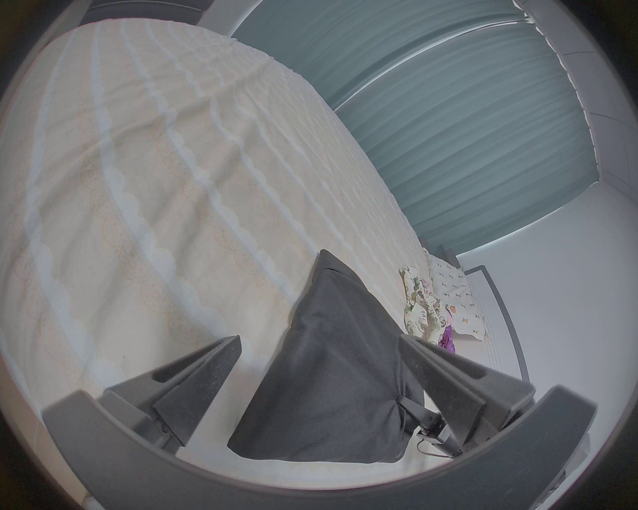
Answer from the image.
The distance of the surface at <259, 211> from the surface at <372, 196> is about five hundred forty-three millimetres.
The surface at <298, 270> and the surface at <458, 160> sit about one thousand six hundred fifty-two millimetres from each other.
The z-distance from the camera to the surface at <372, 196> is six hundred twenty-one millimetres.
Comparing the surface at <458, 160> and the surface at <259, 211>, the smaller distance from the camera belongs to the surface at <259, 211>.
Measured in 3D, the distance from the surface at <424, 166> to the surface at <447, 229> is six hundred forty-nine millimetres.
